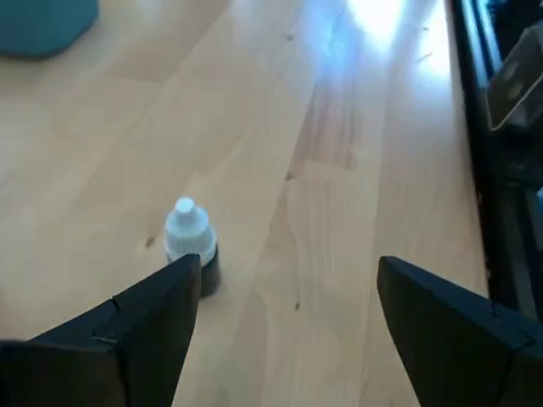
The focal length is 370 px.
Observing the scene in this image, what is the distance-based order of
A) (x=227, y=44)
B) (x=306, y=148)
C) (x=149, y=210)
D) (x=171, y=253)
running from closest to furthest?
(x=171, y=253), (x=149, y=210), (x=306, y=148), (x=227, y=44)

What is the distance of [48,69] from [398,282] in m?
0.26

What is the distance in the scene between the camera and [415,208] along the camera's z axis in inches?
7.18

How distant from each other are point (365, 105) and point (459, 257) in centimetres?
11.2

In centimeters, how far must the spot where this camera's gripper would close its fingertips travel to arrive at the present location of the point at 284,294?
4.2

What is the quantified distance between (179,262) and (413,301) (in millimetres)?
59

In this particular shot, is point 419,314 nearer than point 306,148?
Yes

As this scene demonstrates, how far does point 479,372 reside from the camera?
66 mm

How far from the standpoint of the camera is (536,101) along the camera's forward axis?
0.18m

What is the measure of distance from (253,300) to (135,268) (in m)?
0.05

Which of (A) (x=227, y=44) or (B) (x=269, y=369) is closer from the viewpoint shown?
(B) (x=269, y=369)

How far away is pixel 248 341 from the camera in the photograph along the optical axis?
0.14 metres

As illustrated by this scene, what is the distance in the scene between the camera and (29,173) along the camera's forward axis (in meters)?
0.18

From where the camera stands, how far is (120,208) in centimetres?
17.0

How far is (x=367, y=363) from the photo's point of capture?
134mm

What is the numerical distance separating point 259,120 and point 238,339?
0.13 metres

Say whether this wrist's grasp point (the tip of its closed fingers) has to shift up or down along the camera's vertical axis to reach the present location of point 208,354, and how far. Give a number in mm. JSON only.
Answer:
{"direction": "down", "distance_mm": 35}

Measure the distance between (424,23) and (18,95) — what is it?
0.32 metres

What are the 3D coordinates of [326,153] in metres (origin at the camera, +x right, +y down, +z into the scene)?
(0.030, -0.028, 0.203)

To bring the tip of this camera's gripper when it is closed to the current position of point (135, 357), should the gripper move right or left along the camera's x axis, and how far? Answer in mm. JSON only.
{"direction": "left", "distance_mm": 29}

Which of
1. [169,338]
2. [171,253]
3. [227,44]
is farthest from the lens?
[227,44]

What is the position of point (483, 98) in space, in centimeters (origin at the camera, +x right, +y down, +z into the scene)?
(13.2, -6.5, 23.4)

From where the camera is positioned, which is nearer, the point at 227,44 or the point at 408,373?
the point at 408,373

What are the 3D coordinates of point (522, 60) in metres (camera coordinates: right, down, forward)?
(0.128, -0.073, 0.192)

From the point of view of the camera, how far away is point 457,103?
0.24 meters

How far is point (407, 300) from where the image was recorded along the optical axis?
0.09m

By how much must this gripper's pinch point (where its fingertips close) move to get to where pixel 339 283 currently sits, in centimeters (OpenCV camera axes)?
(2.3, 1.3, 4.4)
